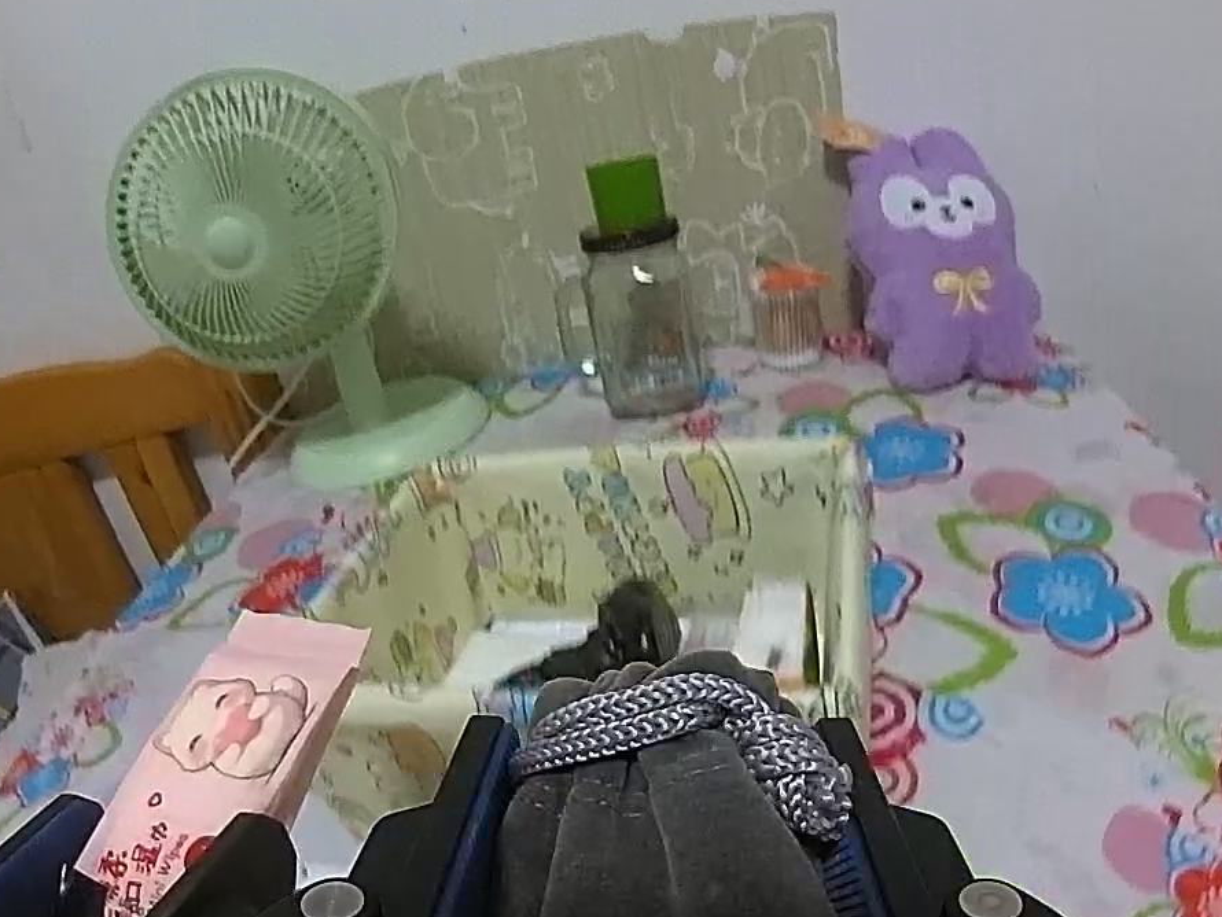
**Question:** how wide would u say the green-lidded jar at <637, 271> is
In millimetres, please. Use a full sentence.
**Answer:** The width across the green-lidded jar at <637, 271> works out to 72 millimeters.

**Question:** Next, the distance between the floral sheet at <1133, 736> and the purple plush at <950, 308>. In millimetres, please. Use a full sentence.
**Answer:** The vector from the floral sheet at <1133, 736> to the purple plush at <950, 308> has a length of 363 millimeters.

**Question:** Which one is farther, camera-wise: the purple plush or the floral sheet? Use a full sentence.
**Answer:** In terms of distance to the camera, between the purple plush and the floral sheet the larger belongs to the purple plush.

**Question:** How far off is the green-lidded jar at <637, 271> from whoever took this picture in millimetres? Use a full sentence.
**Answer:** From the look of it, the green-lidded jar at <637, 271> is 571 millimeters from the camera.

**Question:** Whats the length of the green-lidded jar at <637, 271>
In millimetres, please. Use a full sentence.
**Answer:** At full length, the green-lidded jar at <637, 271> measures close to 189 millimeters.

